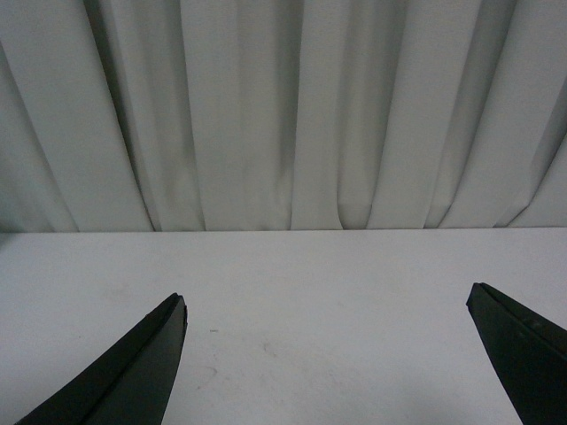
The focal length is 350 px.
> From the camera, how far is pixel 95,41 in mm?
441 millimetres
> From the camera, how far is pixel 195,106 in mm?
462 millimetres
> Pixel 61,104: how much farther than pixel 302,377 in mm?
92 millimetres
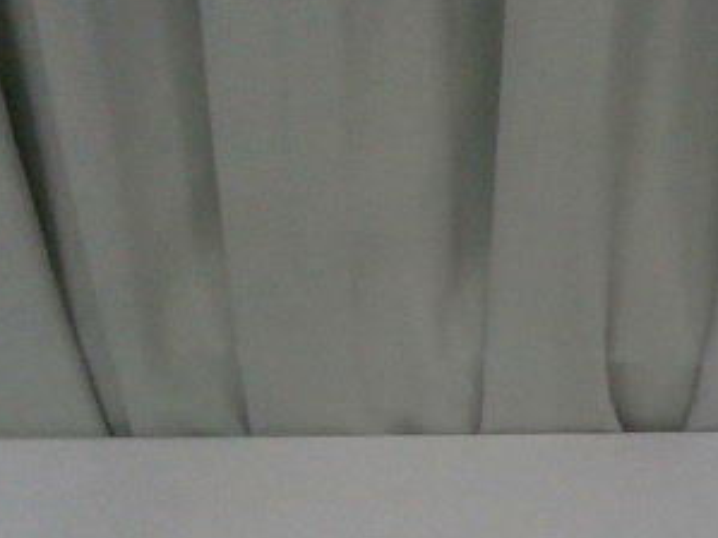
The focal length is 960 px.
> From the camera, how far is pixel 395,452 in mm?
595 millimetres
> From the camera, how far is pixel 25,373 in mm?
602 millimetres
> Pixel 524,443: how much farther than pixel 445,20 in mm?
118 millimetres
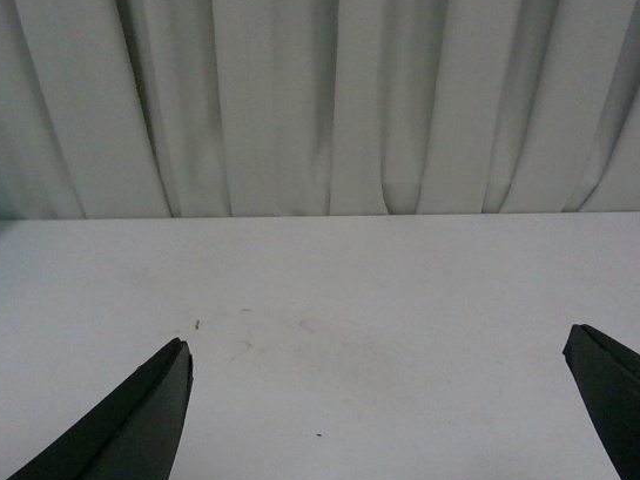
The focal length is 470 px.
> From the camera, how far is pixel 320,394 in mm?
412 millimetres
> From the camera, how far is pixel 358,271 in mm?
542 millimetres
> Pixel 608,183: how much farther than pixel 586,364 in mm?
491 millimetres
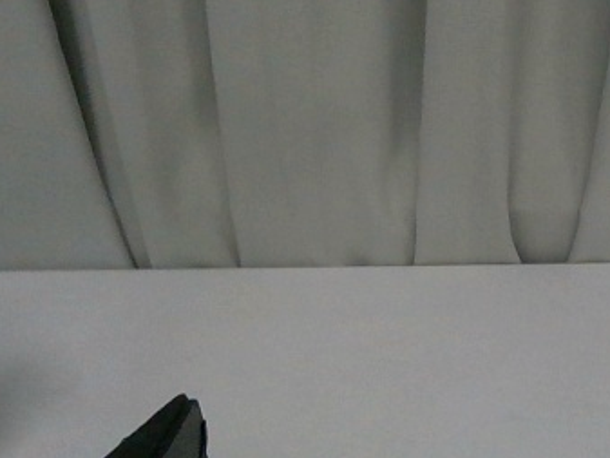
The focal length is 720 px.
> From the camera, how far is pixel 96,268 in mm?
646 millimetres
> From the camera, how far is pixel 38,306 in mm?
609 millimetres
